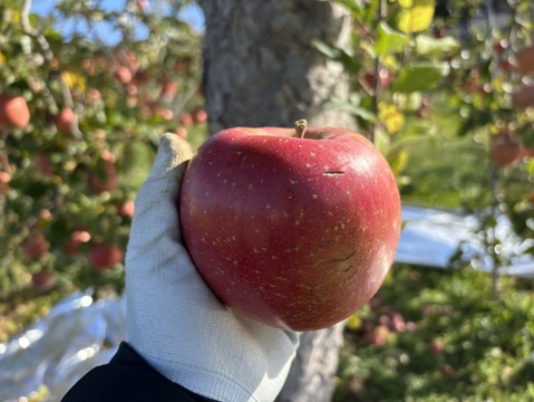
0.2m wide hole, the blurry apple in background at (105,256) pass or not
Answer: yes
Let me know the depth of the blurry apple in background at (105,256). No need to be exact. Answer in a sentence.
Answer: The distance from the camera to the blurry apple in background at (105,256) comes out to 1.8m.
